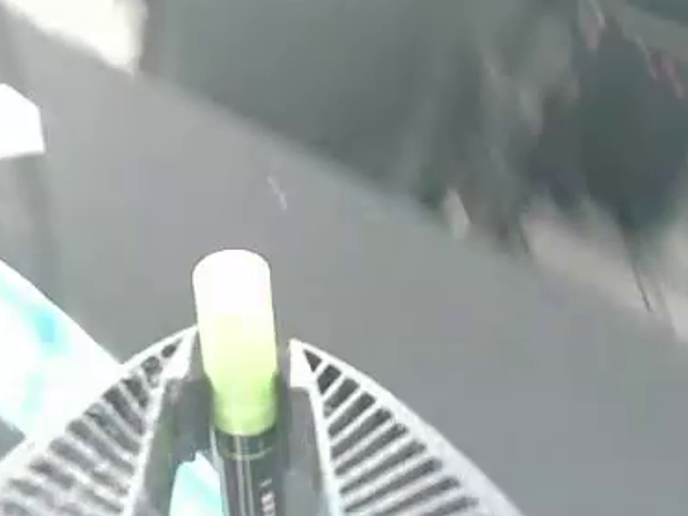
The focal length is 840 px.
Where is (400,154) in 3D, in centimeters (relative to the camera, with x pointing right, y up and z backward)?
(6.1, 11.2, -90.5)

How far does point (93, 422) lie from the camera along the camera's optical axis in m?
0.10

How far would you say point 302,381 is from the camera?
118 mm

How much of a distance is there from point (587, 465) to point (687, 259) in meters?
1.27

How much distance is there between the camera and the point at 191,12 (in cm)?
90.1

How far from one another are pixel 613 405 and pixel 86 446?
444mm

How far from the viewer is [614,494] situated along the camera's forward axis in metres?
0.46

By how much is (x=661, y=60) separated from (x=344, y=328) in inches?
45.41

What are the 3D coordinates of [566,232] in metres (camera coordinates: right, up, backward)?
(0.428, 0.051, -1.649)

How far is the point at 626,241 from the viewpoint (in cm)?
165.0

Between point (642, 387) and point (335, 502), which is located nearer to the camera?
point (335, 502)

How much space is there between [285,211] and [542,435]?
0.22 metres

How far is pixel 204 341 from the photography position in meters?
0.12

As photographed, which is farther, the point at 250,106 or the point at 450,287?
the point at 250,106

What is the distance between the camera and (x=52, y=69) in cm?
65.7

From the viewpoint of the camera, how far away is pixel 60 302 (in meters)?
0.49

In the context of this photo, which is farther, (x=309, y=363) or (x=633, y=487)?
(x=633, y=487)
